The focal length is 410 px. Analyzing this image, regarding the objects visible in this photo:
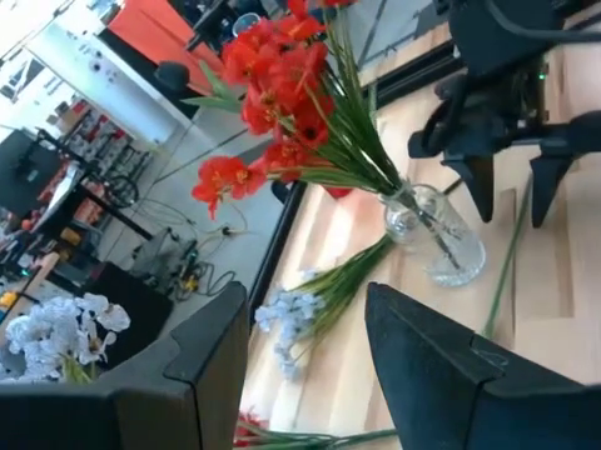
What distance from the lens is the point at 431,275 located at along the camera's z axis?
1.386ft

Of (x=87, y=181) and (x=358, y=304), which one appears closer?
(x=358, y=304)

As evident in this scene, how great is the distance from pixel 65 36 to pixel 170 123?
1691 millimetres

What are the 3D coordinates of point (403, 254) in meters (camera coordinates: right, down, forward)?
(0.123, 0.035, 0.497)

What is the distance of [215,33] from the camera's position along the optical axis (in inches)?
165.57

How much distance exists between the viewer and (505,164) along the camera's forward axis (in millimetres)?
476

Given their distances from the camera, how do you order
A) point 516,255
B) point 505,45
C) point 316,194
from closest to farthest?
1. point 505,45
2. point 516,255
3. point 316,194

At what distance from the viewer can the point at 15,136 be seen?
283.4cm

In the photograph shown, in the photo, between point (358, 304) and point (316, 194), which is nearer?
point (358, 304)

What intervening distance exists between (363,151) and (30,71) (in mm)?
5754

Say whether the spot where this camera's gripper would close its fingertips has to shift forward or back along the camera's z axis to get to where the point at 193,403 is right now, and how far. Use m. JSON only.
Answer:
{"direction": "back", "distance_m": 0.054}

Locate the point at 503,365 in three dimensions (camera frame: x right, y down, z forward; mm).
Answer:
(31, 22, 65)

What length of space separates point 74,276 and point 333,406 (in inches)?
116.12

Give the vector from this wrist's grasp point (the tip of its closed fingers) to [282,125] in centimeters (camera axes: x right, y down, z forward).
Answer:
(-1.5, -8.8, 16.7)

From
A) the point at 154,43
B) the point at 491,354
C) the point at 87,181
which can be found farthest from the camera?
the point at 154,43

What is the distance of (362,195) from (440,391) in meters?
0.563

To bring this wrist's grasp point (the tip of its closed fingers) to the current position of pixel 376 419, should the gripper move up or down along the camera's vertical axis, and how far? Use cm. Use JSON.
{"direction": "down", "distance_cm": 16.6}

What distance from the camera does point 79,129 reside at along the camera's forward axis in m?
5.077

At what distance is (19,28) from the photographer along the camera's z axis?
181.36 inches

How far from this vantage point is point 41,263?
2.605 metres

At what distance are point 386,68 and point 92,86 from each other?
217.50 inches

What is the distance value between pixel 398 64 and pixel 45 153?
3096 mm

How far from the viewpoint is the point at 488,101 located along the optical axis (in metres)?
0.338

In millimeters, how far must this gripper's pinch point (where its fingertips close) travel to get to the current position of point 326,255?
487

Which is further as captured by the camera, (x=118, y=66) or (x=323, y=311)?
(x=118, y=66)

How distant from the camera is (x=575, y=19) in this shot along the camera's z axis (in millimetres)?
540

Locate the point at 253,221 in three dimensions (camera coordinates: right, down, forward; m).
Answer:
(-0.330, -0.021, 2.801)
